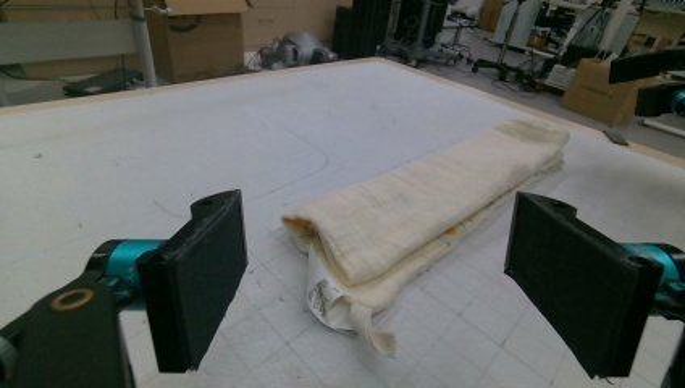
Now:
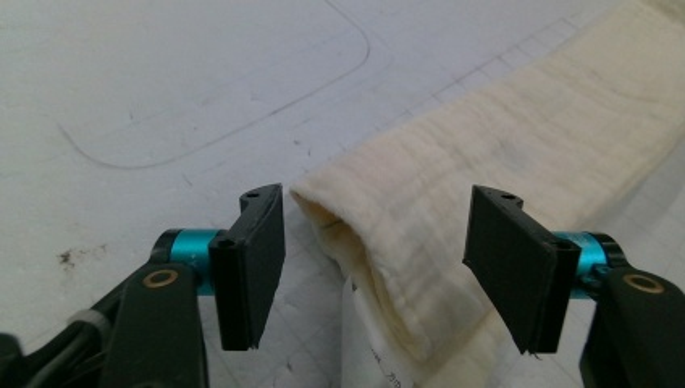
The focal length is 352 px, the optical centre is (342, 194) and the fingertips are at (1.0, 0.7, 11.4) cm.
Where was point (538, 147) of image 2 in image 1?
[420, 195]
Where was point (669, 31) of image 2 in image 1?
[510, 142]
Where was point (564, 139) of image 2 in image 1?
[435, 191]
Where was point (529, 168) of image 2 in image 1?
[413, 204]
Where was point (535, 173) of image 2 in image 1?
[416, 206]
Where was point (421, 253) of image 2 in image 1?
[349, 238]
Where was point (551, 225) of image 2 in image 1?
[422, 226]
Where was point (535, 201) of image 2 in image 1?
[416, 217]
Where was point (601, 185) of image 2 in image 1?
[452, 208]
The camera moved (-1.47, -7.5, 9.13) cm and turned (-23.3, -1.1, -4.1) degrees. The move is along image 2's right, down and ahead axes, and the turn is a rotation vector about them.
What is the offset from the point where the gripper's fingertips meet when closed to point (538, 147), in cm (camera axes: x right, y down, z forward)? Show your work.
Same point in image 1: (420, 195)
Lens distortion: small
Without the rotation = (420, 195) rotated by (23.3, 1.1, 4.1) degrees = (439, 50)
Parallax in x = 439 - 538 = -99 px
Pixels from centre = 439 - 342 = 97 px
Depth = (focal length * move right - pixels from centre * move ahead) / parallax = (352 * (-1.47) - 97 * 9.13) / (-99) = (-517.44 - 885.61) / (-99) = -1403.05 / (-99) = 14.2 cm
Right of the camera = (x - centre x) * depth / focal length = (538 - 342) * 14.2 / 352 = 7.9 cm
Down from the camera = (y - centre y) * depth / focal length = (147 - 194) * 14.2 / 352 = -1.9 cm
From the fingertips = (right, down, depth) - fingertips = (7.9, -1.9, 14.2) - (1.0, 0.7, 11.4) = (6.9, -2.6, 2.8) cm
If I closed now, would that point be between the fingertips? no
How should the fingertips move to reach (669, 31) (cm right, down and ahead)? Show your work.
Same point in image 1: (510, 142)
Lens distortion: small
Without the rotation = (510, 142) rotated by (23.3, 1.1, 4.1) degrees = (555, -9)
Parallax in x = 555 - 669 = -114 px
Pixels from centre = 555 - 342 = 213 px
Depth = (focal length * move right - pixels from centre * move ahead) / parallax = (352 * (-1.47) - 213 * 9.13) / (-114) = (-517.44 - 1944.69) / (-114) = -2462.13 / (-114) = 21.6 cm
Right of the camera = (x - centre x) * depth / focal length = (669 - 342) * 21.6 / 352 = 20.1 cm
Down from the camera = (y - centre y) * depth / focal length = (31 - 194) * 21.6 / 352 = -10.0 cm
From the fingertips = (right, down, depth) - fingertips = (20.1, -10.0, 21.6) - (1.0, 0.7, 11.4) = (19.1, -10.7, 10.2) cm
If I closed now, would that point be between the fingertips? no
